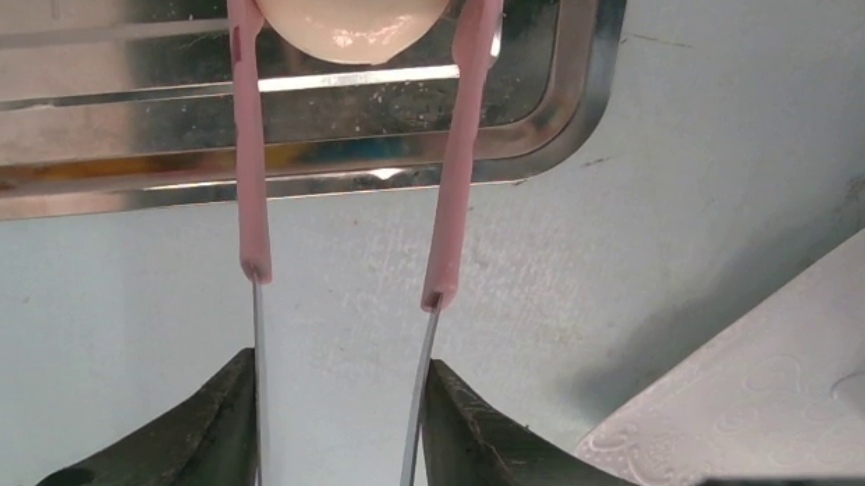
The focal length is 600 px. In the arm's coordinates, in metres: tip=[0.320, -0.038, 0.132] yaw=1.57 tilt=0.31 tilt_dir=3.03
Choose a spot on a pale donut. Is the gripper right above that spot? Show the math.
Pale donut: at (350, 18)
Where the gripper would land: (335, 187)
Gap right in the picture ≈ 0.004 m
Gap up in the picture ≈ 0.069 m
Picture right, in the arm's axes = (cos(yaw), sin(yaw)) = (cos(1.57), sin(1.57)) = (0.001, 1.000)
Picture up, in the arm's axes = (-sin(yaw), cos(yaw)) = (-1.000, 0.001)
Move = gap right * picture right + gap up * picture up = 0.004 * (0.001, 1.000) + 0.069 * (-1.000, 0.001) = (-0.069, 0.004) m
New position = tip + move = (0.320, -0.038) + (-0.069, 0.004) = (0.251, -0.034) m
Distance to move = sqrt((-0.069)^2 + 0.004^2) = 0.069 m
Lined up (within 0.02 m)? 0.069 >= 0.02, so no
